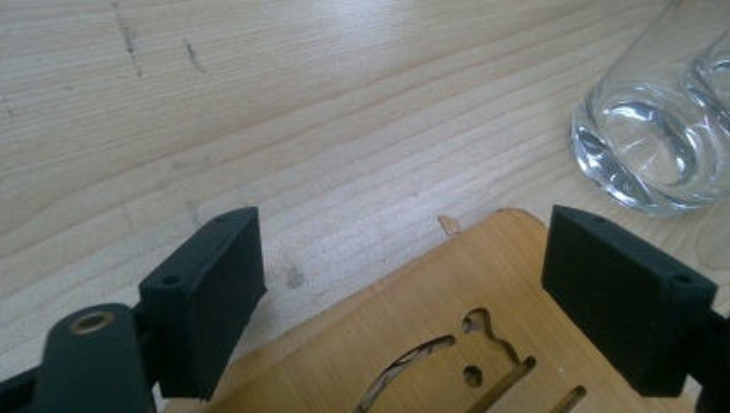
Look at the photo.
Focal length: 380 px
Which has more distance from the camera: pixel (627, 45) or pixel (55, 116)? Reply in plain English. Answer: Pixel (627, 45), I'd say.
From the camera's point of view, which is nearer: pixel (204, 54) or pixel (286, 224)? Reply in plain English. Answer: Closer: pixel (286, 224)
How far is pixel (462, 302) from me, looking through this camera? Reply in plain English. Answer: Estimated at 11.8 centimeters.
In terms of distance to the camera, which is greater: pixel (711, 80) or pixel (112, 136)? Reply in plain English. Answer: Looks like pixel (711, 80).
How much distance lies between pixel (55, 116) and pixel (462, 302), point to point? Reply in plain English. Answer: Looks like 15.3 centimeters.
